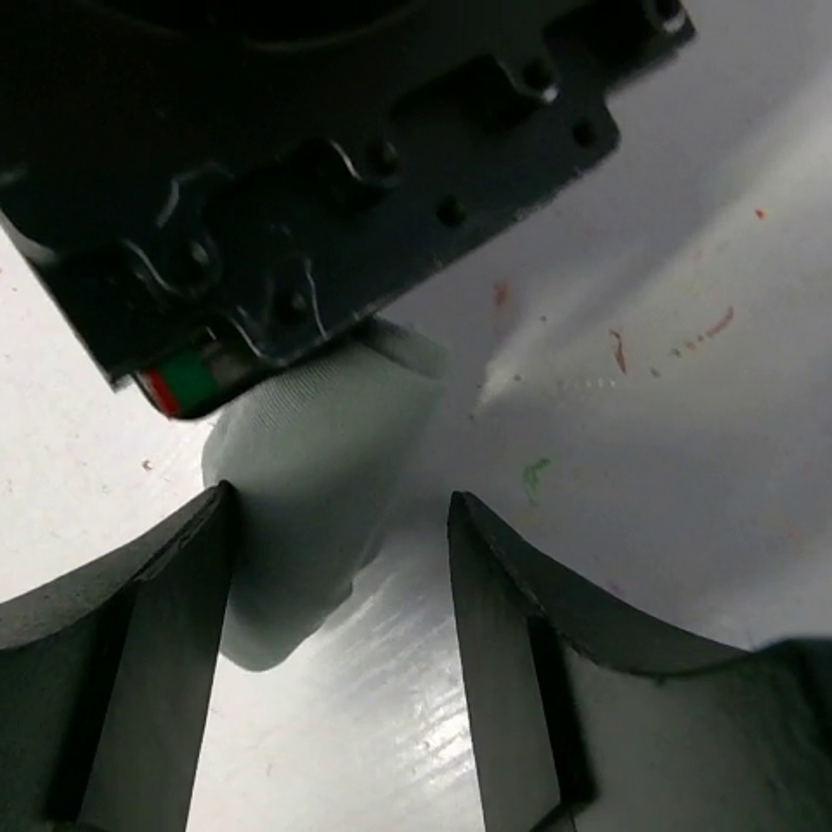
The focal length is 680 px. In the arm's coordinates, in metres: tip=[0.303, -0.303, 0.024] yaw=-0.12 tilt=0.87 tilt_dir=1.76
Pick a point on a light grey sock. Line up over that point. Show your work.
Light grey sock: pixel (316, 446)
Spot straight below the gripper: (343, 501)
Error right in the image ≈ 0.003 m
Error up in the image ≈ 0.014 m
Image right, in the arm's axes = (cos(yaw), sin(yaw)) = (cos(-0.12), sin(-0.12)) = (0.993, -0.120)
Image up, in the arm's axes = (-sin(yaw), cos(yaw)) = (0.120, 0.993)
Move = error right × image right + error up × image up = 0.003 × (0.993, -0.120) + 0.014 × (0.120, 0.993) = (0.005, 0.014) m
Goal = tip + move = (0.303, -0.303) + (0.005, 0.014) = (0.308, -0.289) m
Distance to move = √(0.005² + 0.014²) = 0.015 m
Lined up to begin with (within 0.02 m)? 0.015 < 0.02, so yes
